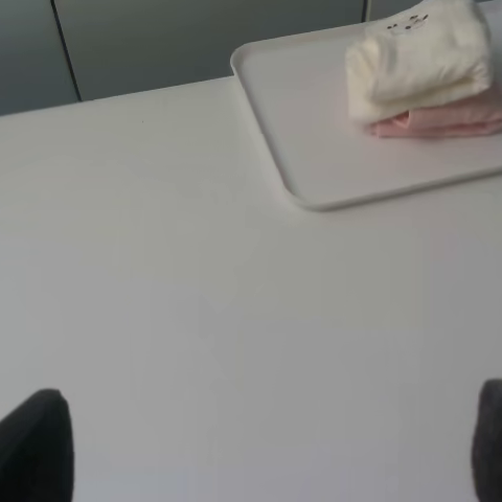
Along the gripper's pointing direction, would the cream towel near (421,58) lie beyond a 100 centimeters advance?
no

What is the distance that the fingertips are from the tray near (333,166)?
around 440 millimeters

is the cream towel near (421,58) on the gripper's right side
yes

